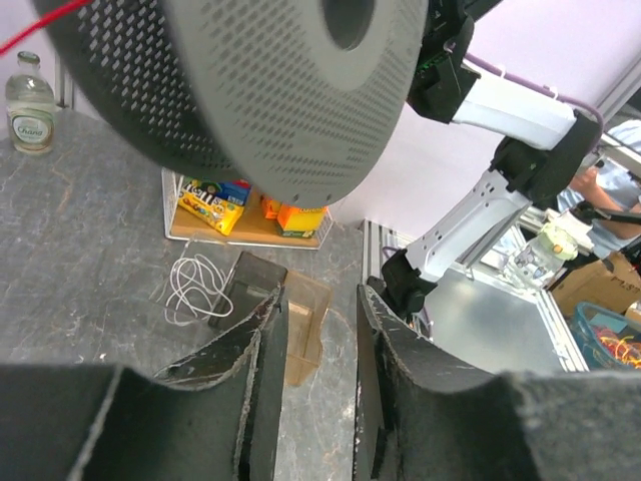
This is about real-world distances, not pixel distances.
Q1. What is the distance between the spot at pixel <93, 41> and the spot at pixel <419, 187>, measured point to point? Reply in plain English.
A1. Straight-line distance, the spot at pixel <93, 41> to the spot at pixel <419, 187>: 85.4 centimetres.

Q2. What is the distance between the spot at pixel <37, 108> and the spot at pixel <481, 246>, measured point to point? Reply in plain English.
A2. Straight-line distance, the spot at pixel <37, 108> to the spot at pixel <481, 246>: 96.5 centimetres.

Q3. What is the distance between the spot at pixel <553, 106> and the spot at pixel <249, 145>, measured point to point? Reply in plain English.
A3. Straight-line distance, the spot at pixel <553, 106> to the spot at pixel <249, 145>: 45.6 centimetres.

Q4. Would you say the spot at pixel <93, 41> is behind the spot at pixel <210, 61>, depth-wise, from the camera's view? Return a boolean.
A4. true

